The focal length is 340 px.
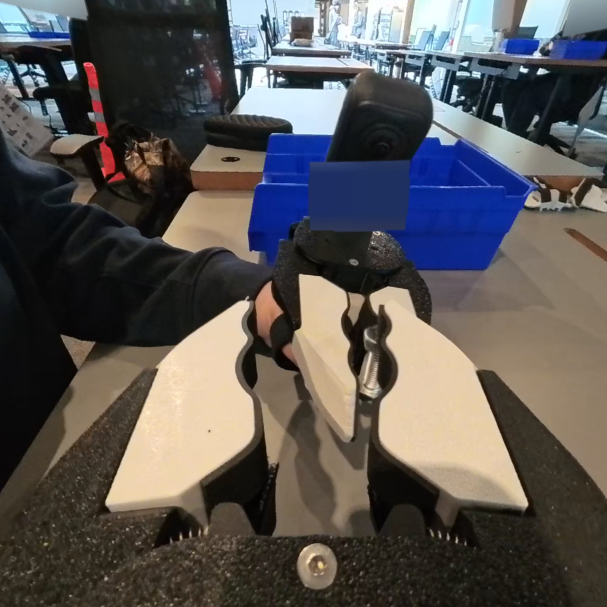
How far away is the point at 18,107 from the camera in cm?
252.3

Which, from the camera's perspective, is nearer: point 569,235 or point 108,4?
point 569,235

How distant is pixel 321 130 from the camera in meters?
0.93

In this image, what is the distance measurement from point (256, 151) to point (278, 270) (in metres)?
0.60

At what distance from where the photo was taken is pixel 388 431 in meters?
0.07

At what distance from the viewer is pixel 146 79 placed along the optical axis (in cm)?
123.1

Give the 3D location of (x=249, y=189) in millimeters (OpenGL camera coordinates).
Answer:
(-92, 195, -621)

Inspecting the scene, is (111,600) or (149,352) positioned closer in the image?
(111,600)

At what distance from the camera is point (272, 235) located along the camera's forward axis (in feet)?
1.23

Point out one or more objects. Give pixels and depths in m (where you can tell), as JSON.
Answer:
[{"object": "black chair", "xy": [158, 60], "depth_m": 1.220}, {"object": "bolt", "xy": [370, 366]}]

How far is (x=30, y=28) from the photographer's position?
3825 millimetres

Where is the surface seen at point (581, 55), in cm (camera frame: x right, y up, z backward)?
(203.2, 178.2, -255.2)

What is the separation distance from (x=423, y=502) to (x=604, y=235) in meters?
0.62

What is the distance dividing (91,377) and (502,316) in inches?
15.01

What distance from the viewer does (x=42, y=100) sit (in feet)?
9.34

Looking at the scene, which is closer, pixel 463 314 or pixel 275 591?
pixel 275 591

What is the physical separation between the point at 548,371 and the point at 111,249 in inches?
15.14

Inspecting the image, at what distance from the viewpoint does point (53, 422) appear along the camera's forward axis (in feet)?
0.79
